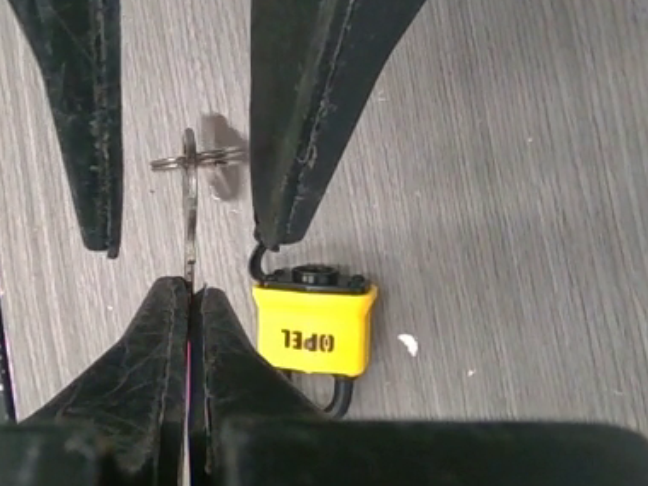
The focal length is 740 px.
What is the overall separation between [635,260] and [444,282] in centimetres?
7.3

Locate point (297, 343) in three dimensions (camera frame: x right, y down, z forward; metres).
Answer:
(-0.012, 0.041, 0.303)

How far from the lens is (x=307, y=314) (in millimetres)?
300

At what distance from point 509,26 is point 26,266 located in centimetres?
24.3

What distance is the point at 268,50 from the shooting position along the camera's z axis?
11.2 centimetres

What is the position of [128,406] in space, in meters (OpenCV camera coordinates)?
(-0.022, 0.019, 0.083)

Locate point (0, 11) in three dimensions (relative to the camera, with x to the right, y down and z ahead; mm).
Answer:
(-159, -114, 339)

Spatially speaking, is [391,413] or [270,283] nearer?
[270,283]

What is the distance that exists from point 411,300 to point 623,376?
8.6 centimetres

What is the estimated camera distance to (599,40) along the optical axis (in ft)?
1.02

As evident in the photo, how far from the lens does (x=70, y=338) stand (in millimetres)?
341

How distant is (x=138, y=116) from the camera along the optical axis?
33.3 centimetres

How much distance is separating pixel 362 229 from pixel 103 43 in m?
0.25

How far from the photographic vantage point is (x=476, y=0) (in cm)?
31.6

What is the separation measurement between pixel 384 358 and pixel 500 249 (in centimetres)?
6.7

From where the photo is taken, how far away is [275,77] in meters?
0.11

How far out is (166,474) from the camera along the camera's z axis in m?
0.07

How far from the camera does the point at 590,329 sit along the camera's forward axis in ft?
1.04

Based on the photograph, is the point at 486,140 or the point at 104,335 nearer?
the point at 486,140

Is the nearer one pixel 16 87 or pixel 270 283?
pixel 270 283
